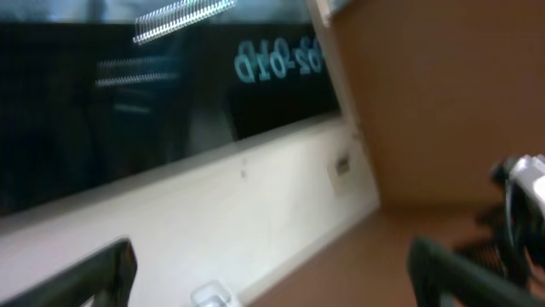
- the surface at [394, 179] ↔ the surface at [79, 255] distance: 1042 millimetres
- viewer distance to the surface at [394, 179]: 1106 millimetres
- the surface at [221, 101] camera distance: 809 millimetres
- more distant: the surface at [479, 209] or the surface at [79, 255]: the surface at [479, 209]
- the surface at [438, 153] depth: 948 millimetres
- the surface at [394, 110] depth from viewpoint: 1032 millimetres
- camera range to the surface at [337, 254]: 820 millimetres
